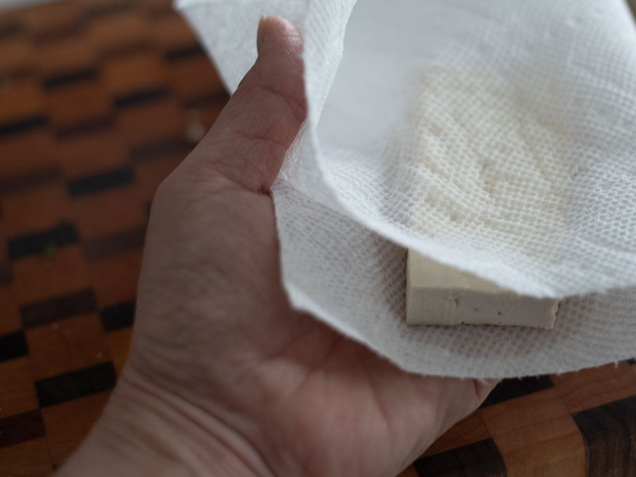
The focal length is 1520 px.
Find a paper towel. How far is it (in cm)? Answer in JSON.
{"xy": [470, 113], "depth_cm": 49.8}
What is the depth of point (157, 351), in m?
0.439
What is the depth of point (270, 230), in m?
0.451
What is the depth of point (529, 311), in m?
0.448
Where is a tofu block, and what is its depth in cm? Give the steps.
Pixel: (481, 194)
Endpoints: (479, 323), (485, 72)
Size in pixels = √((485 - 479)² + (323 - 72)²) = 251 px
True size ≈ 7.8 cm
Depth = focal length × true size / size in pixels = 1520 × 7.8 / 251 = 47.2 cm
